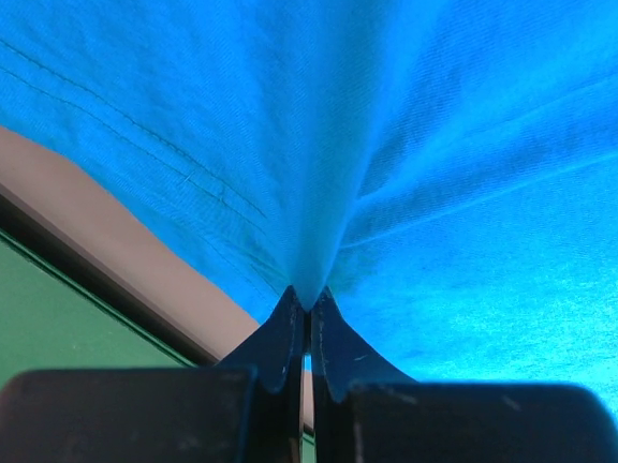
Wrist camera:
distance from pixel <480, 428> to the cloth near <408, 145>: 0.081 m.
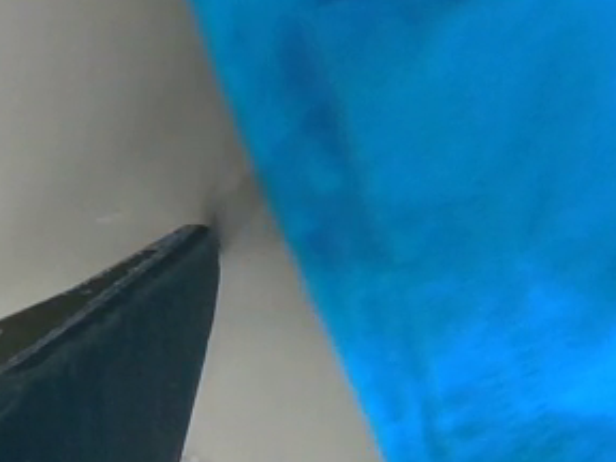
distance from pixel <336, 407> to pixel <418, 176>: 0.057 m.
